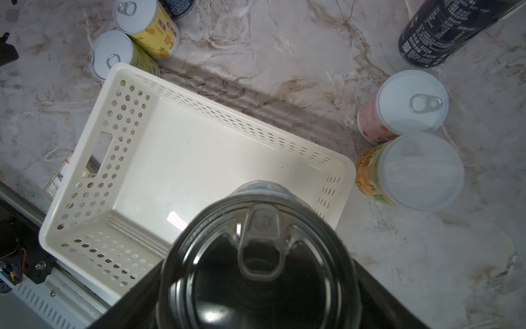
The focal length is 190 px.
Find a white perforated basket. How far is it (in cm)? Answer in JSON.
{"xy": [189, 149], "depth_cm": 31.1}
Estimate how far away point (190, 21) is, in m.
0.333
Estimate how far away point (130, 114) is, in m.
0.280
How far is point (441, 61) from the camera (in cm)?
25.6
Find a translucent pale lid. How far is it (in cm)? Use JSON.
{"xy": [420, 168], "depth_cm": 18.3}
